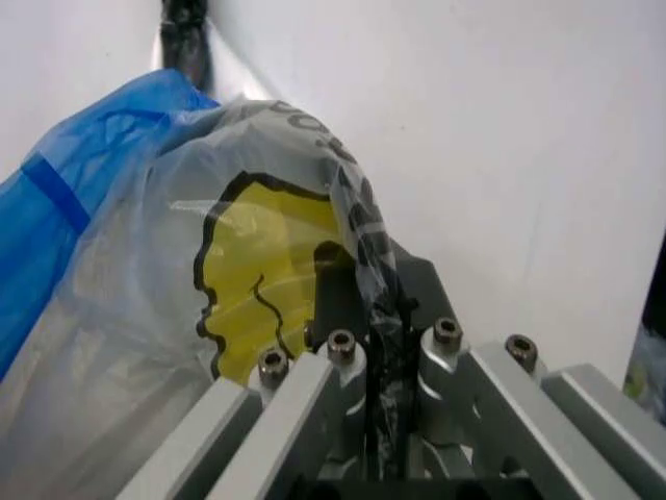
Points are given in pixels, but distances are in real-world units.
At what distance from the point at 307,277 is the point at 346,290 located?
1.9 centimetres

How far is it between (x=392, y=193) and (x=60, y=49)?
0.427 meters

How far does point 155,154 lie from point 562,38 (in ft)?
1.110

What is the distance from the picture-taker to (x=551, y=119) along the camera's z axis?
316 mm

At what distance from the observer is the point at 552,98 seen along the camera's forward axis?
311 mm

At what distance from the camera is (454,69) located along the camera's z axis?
1.059ft

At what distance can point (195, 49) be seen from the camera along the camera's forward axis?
1.165ft

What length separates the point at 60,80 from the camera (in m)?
0.422

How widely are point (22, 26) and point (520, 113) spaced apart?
0.586m

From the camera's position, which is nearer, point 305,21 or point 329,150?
point 329,150

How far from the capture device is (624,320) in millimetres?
359

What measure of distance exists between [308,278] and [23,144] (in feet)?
1.822

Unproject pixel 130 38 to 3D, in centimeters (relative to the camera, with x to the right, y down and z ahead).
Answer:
(-22.8, -18.4, 38.2)

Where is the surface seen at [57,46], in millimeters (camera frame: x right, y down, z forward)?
(-336, -190, 411)

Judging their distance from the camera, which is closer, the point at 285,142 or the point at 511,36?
the point at 285,142

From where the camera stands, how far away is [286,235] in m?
0.119

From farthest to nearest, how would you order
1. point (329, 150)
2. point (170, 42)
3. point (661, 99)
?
point (170, 42) > point (661, 99) > point (329, 150)

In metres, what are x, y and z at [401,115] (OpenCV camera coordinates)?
(0.073, -0.105, 0.343)

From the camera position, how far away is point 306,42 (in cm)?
34.4

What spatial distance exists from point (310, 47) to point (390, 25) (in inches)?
3.21

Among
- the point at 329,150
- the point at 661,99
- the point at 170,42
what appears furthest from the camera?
the point at 170,42

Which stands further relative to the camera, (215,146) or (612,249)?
(612,249)

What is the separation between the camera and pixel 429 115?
1.109 ft
